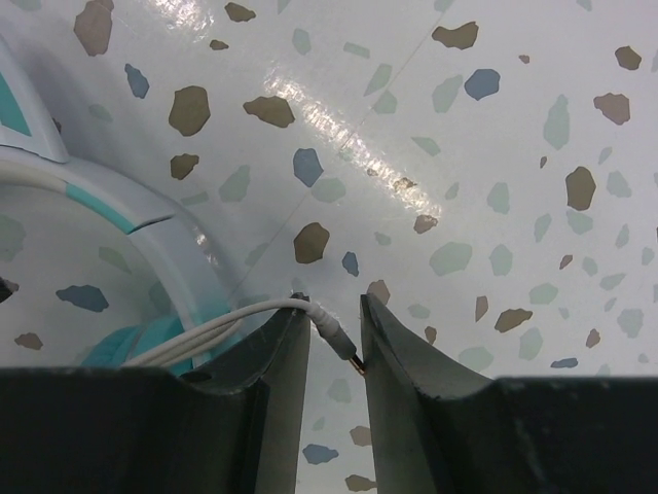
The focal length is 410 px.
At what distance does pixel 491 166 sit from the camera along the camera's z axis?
18.0cm

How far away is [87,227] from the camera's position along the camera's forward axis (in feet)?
0.523

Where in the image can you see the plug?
(337,338)

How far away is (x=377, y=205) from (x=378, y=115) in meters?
0.037

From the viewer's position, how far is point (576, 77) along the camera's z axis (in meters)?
0.175

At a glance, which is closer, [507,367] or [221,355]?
[221,355]

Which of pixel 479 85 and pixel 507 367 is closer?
pixel 479 85

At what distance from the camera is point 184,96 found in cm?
15.2

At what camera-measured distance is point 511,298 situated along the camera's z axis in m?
0.201

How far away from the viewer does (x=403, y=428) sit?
0.061m

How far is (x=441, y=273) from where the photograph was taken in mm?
191

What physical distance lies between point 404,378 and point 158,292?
132 mm

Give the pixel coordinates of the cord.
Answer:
(221,327)

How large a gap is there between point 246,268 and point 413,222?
7.7cm

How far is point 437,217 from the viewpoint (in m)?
0.183

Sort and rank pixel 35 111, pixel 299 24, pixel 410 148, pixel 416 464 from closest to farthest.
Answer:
pixel 416 464, pixel 35 111, pixel 299 24, pixel 410 148

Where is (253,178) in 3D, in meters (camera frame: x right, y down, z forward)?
(-0.034, -0.030, 0.165)

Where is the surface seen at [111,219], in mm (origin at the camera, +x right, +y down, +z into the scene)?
(-68, -10, 121)

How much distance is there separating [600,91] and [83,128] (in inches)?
8.50
